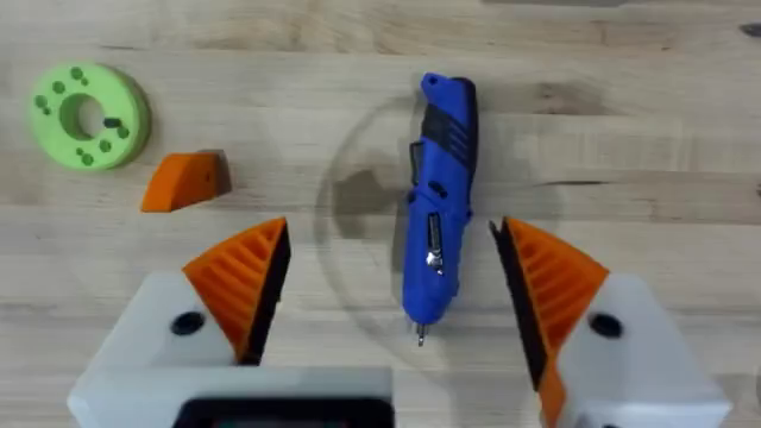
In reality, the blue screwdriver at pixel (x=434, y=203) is 5.1 centimeters wide.
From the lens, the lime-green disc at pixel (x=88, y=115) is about 37.2 centimeters away.
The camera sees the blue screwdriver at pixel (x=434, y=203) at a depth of 34.3 centimeters.
